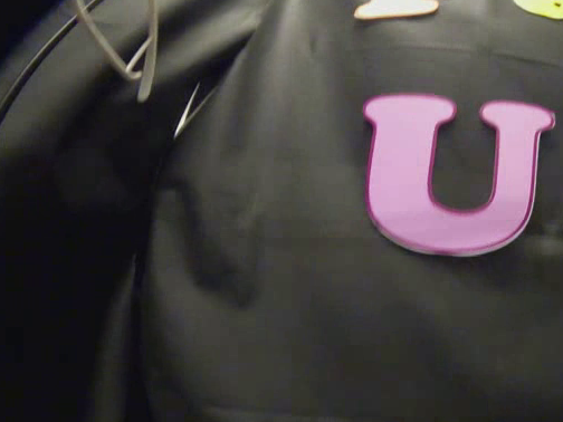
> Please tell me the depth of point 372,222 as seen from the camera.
The estimated depth of point 372,222 from the camera is 20.1 in.
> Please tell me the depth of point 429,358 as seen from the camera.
The estimated depth of point 429,358 from the camera is 16.7 in.
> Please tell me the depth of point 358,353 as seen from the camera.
The estimated depth of point 358,353 from the camera is 18.0 in.
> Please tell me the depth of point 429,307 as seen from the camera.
The estimated depth of point 429,307 from the camera is 17.6 in.
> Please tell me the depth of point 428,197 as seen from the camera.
The estimated depth of point 428,197 from the camera is 19.4 in.
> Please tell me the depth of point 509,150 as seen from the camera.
The estimated depth of point 509,150 from the camera is 18.1 in.
